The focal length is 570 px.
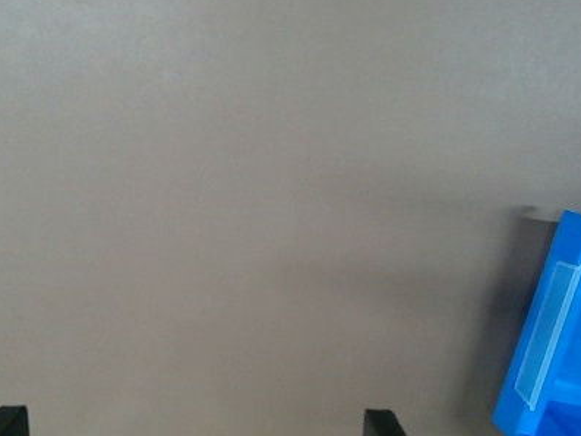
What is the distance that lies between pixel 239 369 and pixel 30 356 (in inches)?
9.68

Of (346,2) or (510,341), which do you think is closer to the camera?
(346,2)

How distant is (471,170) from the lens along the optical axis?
60.4 centimetres

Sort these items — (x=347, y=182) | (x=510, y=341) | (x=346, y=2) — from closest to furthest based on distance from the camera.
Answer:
(x=346, y=2) → (x=347, y=182) → (x=510, y=341)

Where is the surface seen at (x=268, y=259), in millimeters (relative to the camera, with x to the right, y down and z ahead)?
(-25, 45, 617)

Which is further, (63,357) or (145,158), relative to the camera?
(63,357)

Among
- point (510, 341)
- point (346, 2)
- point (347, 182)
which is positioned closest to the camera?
point (346, 2)

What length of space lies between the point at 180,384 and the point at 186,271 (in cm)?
13.8

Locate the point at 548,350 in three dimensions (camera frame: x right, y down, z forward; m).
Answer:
(0.253, 0.132, 0.584)

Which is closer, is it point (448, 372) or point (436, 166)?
point (436, 166)

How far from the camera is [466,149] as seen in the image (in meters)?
0.599

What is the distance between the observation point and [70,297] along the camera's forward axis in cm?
61.8

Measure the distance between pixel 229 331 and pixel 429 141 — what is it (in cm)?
29.6

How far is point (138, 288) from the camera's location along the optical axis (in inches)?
24.34

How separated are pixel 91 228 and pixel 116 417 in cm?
23.3

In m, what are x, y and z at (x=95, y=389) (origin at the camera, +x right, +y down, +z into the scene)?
(-0.229, 0.203, 0.644)

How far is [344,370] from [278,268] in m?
0.143

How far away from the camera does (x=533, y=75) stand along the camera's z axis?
58.5cm

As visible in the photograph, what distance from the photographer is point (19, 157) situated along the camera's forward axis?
581 mm

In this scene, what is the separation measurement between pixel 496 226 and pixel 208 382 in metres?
0.361

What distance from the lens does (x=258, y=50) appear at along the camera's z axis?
56.9 cm

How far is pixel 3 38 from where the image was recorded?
555 mm

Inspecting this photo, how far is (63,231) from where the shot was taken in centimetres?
60.1
